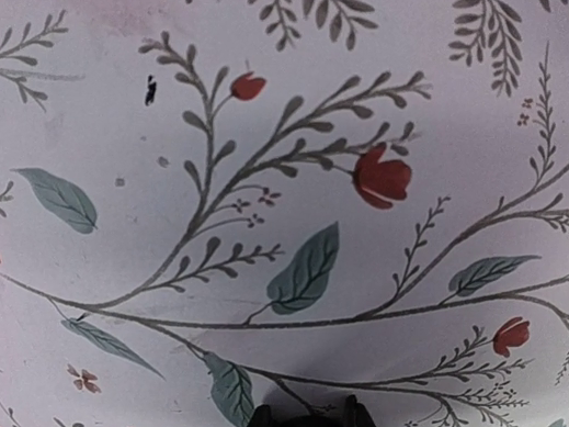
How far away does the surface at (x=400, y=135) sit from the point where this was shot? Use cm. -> 7.1 cm
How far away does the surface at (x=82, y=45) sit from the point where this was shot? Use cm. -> 6.9 cm
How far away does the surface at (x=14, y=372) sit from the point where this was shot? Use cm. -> 9.6 cm
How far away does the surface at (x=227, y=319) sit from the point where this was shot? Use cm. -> 8.4 cm
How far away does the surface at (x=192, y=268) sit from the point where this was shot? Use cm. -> 8.1 cm
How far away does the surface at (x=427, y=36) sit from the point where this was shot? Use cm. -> 6.5 cm
